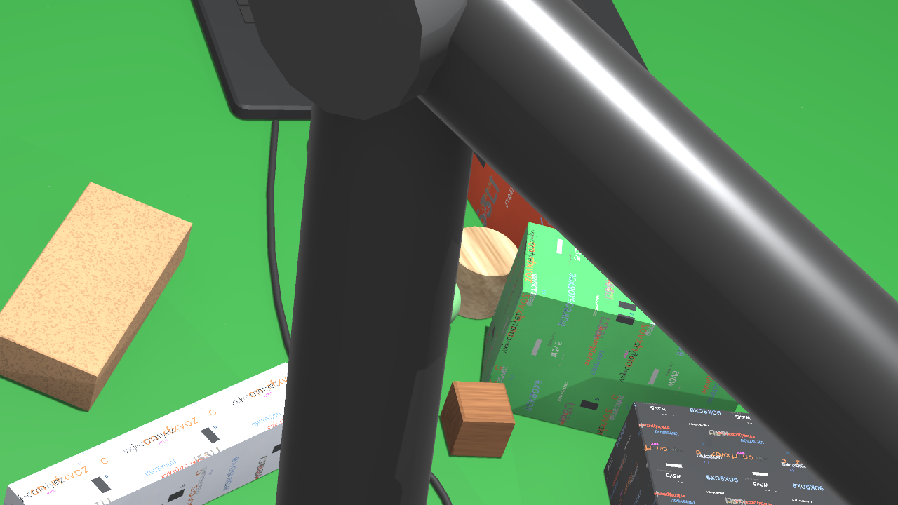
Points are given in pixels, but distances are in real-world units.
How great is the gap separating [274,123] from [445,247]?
734 millimetres

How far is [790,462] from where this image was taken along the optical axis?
154.5 centimetres

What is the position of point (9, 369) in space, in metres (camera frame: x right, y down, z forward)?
(-0.249, 0.067, 1.514)

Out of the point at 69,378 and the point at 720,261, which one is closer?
the point at 720,261

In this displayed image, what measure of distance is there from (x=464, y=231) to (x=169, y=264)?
19.1 centimetres

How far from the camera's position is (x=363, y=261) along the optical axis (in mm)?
1013

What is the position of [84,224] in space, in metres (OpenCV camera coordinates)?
(-0.217, -0.016, 1.585)

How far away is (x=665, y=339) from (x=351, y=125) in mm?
604

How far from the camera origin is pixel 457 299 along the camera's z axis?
1621 millimetres

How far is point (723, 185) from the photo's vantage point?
36.21 inches

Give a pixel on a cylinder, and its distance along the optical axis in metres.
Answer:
(483,270), 1.635 metres

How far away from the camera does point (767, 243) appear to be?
91.2 centimetres

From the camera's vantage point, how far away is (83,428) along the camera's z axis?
1506 millimetres

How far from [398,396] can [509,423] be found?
50.7 cm

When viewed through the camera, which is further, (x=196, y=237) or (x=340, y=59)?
(x=196, y=237)

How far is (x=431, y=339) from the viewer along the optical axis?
1.04 metres

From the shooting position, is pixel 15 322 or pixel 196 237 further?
pixel 196 237

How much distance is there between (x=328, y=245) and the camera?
1.02m
